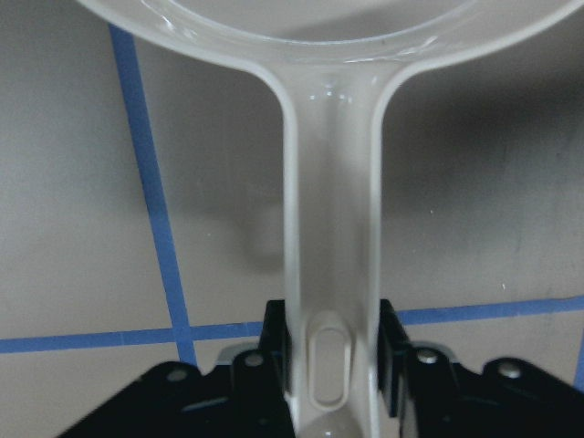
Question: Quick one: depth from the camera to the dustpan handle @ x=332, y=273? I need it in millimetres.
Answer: 155 millimeters

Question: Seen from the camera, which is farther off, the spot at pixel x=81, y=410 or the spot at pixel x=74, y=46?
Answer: The spot at pixel x=81, y=410

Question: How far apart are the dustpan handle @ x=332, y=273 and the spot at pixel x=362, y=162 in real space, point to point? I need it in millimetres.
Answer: 41 millimeters

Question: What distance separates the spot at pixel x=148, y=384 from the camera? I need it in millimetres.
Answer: 99 millimeters

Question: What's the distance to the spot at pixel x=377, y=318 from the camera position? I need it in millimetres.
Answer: 138 millimeters

